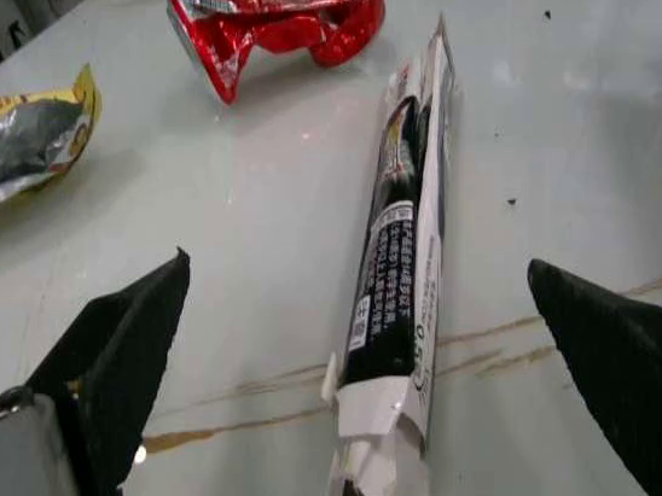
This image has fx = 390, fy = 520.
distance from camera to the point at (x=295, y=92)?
about 24.2 cm

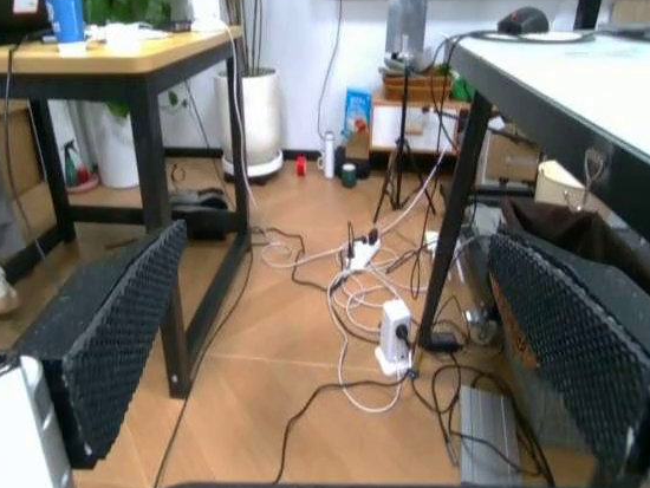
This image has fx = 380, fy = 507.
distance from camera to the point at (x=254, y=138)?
about 223.4 cm

